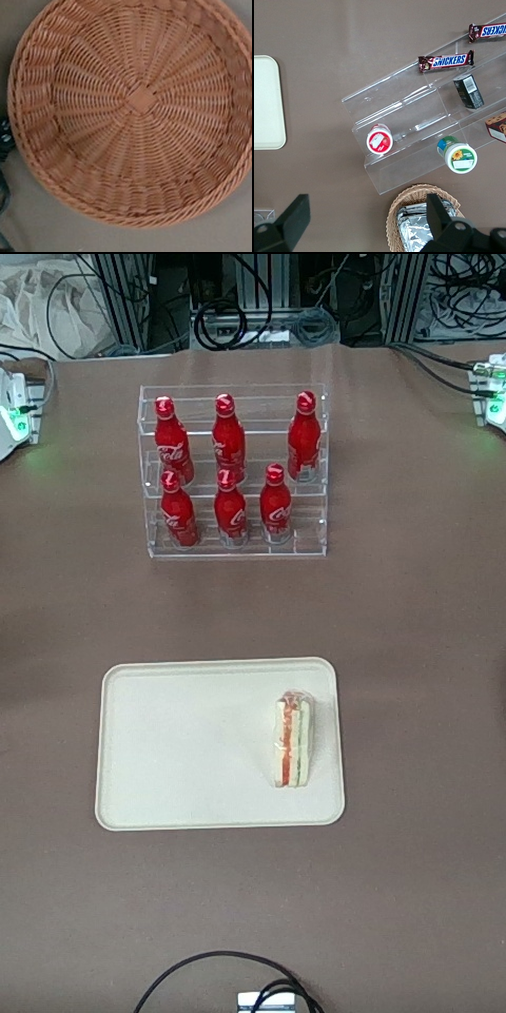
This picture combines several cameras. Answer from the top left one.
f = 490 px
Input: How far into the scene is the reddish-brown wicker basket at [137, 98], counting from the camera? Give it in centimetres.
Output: About 58.5 cm.
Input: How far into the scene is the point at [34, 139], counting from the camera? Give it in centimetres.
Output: About 58.7 cm.
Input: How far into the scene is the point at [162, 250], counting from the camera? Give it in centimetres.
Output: About 64.1 cm.
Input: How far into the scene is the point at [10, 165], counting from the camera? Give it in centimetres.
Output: About 64.8 cm.
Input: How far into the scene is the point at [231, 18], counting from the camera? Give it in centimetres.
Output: About 50.4 cm.
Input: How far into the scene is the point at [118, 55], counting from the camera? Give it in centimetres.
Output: About 57.8 cm.
